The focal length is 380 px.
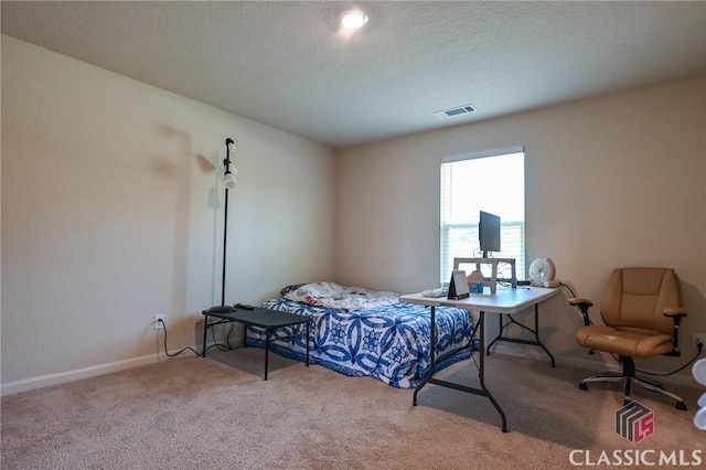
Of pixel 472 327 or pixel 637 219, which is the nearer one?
pixel 637 219

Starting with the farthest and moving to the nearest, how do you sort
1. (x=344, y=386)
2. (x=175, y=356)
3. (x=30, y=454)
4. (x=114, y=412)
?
1. (x=175, y=356)
2. (x=344, y=386)
3. (x=114, y=412)
4. (x=30, y=454)

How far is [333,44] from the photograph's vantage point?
2.68 meters

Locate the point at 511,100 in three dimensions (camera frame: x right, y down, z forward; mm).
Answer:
(1500, -1270, 3568)

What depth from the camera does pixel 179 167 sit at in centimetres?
360

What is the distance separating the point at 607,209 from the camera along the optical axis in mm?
3373

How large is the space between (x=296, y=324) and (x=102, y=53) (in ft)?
8.57

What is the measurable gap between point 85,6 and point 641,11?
3.38m

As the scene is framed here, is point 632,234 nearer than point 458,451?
No

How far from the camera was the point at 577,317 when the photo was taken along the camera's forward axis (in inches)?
137

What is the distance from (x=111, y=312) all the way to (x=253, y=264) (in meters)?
1.45

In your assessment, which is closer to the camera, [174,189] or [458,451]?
[458,451]

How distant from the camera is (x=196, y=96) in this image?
11.9 feet

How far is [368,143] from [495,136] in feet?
5.49

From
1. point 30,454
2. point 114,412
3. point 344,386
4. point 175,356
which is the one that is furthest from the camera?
point 175,356

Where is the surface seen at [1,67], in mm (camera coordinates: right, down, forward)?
(-2447, -1164, 2623)

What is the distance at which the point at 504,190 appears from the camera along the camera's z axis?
395cm

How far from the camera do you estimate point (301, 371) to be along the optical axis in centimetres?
321

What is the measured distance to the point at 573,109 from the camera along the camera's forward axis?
3574 millimetres

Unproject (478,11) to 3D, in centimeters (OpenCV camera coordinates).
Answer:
(76, -136, 229)

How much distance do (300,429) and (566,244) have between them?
2894 millimetres

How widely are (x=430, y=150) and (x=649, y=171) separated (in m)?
2.09

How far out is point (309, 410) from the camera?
7.96 ft
